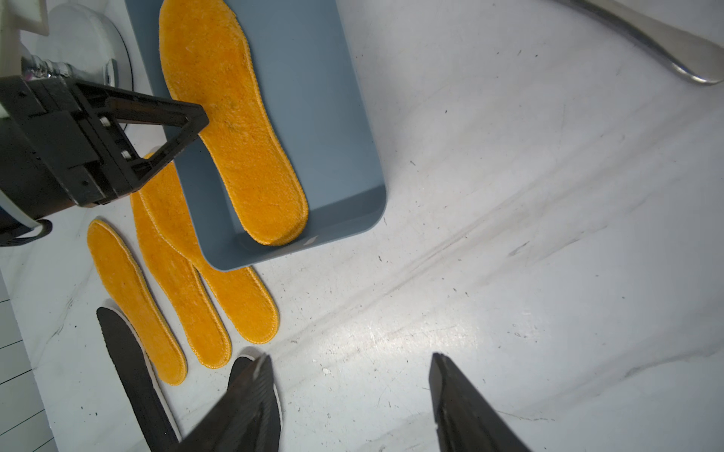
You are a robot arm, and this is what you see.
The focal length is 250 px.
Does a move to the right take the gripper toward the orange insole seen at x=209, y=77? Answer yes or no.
No
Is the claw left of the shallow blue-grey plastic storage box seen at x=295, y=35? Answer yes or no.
No
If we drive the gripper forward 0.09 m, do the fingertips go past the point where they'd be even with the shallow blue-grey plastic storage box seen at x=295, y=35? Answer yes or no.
No
